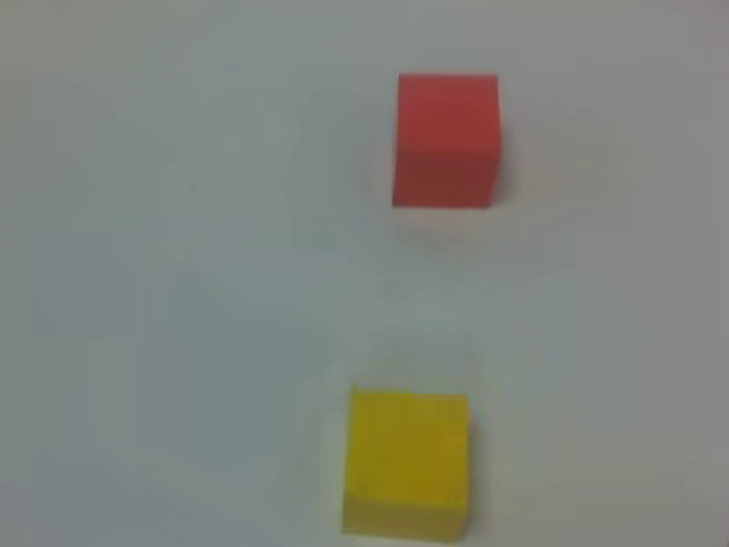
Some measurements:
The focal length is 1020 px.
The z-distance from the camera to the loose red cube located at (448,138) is 41 centimeters.
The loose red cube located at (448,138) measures 4 centimeters across.
